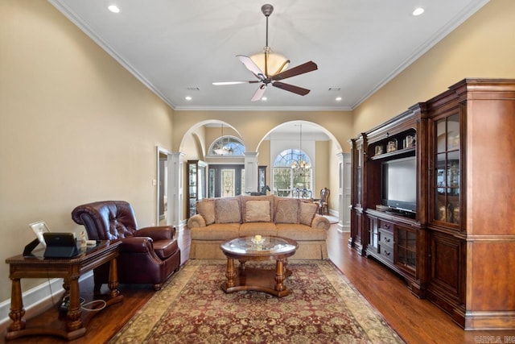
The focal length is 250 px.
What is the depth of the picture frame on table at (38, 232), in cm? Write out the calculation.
Endpoints: (31, 223), (45, 246)
True span ≈ 25.0 cm
Span in pixels = √((45 − 31)² + (246 − 223)²) = 27 px
Distance = focal length × true span ÷ span in pixels = 250 × 25.0 ÷ 27 = 231.5 cm
